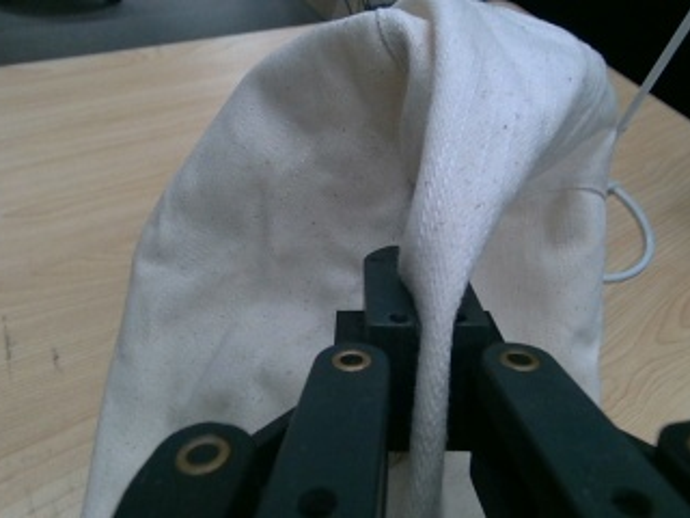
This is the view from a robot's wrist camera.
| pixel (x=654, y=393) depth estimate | 0.29 m |
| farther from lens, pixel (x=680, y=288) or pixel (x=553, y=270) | pixel (x=680, y=288) |
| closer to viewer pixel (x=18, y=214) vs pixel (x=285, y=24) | pixel (x=18, y=214) |
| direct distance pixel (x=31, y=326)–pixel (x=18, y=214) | 0.09 m |
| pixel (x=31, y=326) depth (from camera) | 0.27 m |
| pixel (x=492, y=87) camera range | 0.10 m |
